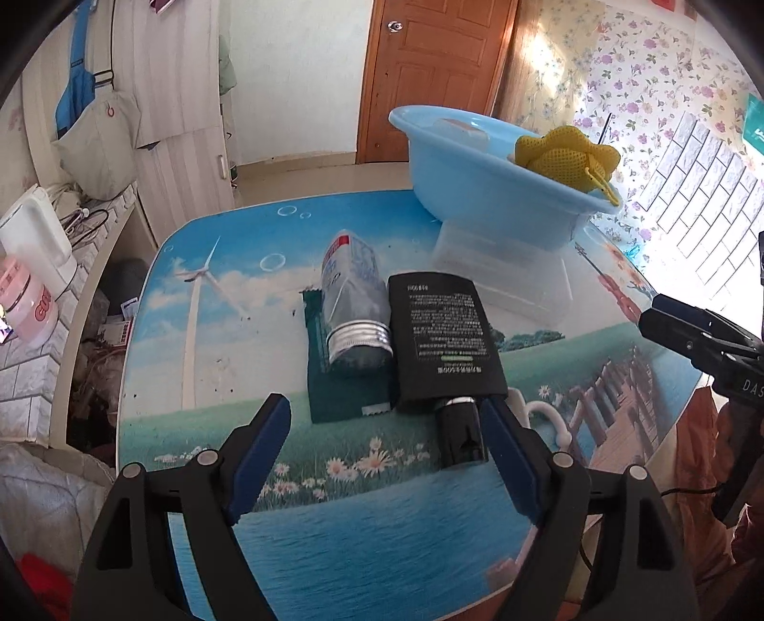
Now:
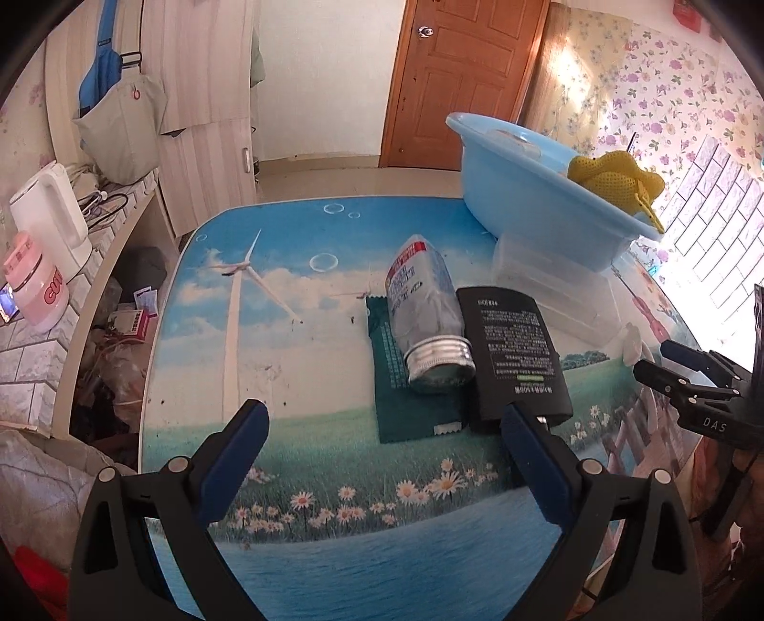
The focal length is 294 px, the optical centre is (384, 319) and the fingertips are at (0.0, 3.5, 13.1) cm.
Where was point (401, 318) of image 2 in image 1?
[326, 307]
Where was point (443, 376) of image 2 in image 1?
[360, 358]
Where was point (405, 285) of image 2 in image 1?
[329, 277]
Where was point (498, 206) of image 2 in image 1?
[441, 193]
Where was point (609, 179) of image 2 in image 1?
[556, 156]
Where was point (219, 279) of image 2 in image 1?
[182, 285]
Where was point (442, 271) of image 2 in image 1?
[364, 261]
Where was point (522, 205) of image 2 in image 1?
[462, 190]
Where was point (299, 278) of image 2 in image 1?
[249, 279]
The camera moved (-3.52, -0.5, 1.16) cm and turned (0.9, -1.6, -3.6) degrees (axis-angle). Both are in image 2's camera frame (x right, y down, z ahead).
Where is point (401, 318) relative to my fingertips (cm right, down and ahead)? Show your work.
In image 1: (326, 307)
Lens distortion: small
With the camera's turn undone = (326, 307) rotated by (-0.9, 1.6, 3.6) degrees = (335, 308)
Parallax in x = 335 - 401 = -66 px
Pixels from centre = 335 - 384 = -49 px
Depth = (focal length * move right - pixels from centre * move ahead) / parallax = (294 * (-3.52) - (-49) * 1.16) / (-66) = (-1034.88 - (-56.84)) / (-66) = -978.04 / (-66) = 14.8 cm
Right of the camera = (x - centre x) * depth / focal length = (401 - 384) * 14.8 / 294 = 0.9 cm
Down from the camera = (y - centre y) * depth / focal length = (318 - 319) * 14.8 / 294 = -0.1 cm
From the fingertips = (right, down, depth) - fingertips = (0.9, -0.1, 14.8) - (0.0, 3.5, 13.1) = (0.9, -3.6, 1.7) cm
Between the fingers? no
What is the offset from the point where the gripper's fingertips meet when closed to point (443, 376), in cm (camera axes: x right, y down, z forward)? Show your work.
In image 1: (360, 358)
Lens distortion: small
With the camera's turn undone = (360, 358) rotated by (-0.9, 1.6, 3.6) degrees = (366, 361)
Parallax in x = 366 - 443 = -77 px
Pixels from centre = 366 - 384 = -18 px
Depth = (focal length * move right - pixels from centre * move ahead) / parallax = (294 * (-3.52) - (-18) * 1.16) / (-77) = (-1034.88 - (-20.88)) / (-77) = -1014 / (-77) = 13.2 cm
Right of the camera = (x - centre x) * depth / focal length = (443 - 384) * 13.2 / 294 = 2.6 cm
Down from the camera = (y - centre y) * depth / focal length = (376 - 319) * 13.2 / 294 = 2.6 cm
From the fingertips = (right, down, depth) - fingertips = (2.6, 2.6, 13.2) - (0.0, 3.5, 13.1) = (2.6, -0.9, 0.1) cm
Between the fingers? maybe
